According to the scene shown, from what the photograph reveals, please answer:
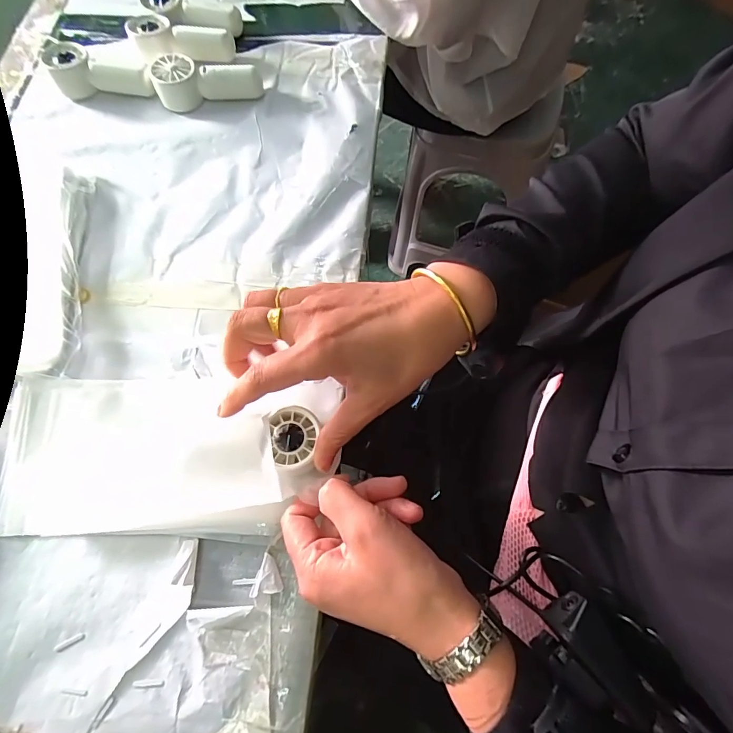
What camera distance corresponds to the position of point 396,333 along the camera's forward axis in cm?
24.8

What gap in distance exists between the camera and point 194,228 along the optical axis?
40.5 cm

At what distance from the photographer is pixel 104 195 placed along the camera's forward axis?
420mm

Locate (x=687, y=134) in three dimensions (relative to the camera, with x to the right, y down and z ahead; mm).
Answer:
(192, -139, 253)

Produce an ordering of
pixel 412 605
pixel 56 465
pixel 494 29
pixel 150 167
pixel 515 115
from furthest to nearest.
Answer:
pixel 515 115 → pixel 494 29 → pixel 150 167 → pixel 56 465 → pixel 412 605

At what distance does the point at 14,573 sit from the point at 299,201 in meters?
0.378

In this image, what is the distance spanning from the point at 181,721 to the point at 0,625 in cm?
14.3

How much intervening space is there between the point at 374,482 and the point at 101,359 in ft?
0.832

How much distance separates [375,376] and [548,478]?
148 millimetres

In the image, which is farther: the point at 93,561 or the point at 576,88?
the point at 576,88

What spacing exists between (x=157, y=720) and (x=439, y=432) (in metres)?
0.283

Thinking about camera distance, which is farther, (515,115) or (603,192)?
(515,115)

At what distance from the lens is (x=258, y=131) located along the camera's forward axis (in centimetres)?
44.7

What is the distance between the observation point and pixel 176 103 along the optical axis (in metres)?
0.453

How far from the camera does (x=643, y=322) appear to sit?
215 millimetres

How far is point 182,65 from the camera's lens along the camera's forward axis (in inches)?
17.38

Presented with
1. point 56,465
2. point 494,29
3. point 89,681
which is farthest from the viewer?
point 494,29

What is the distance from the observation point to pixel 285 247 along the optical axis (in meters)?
0.396

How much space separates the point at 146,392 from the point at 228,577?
0.159m

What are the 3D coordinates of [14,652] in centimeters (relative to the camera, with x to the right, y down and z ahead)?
(-23.7, 19.3, 28.4)

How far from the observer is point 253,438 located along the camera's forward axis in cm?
29.4

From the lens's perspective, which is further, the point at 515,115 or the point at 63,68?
the point at 515,115

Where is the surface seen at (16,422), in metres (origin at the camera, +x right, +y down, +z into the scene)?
(-0.281, 0.045, 0.339)
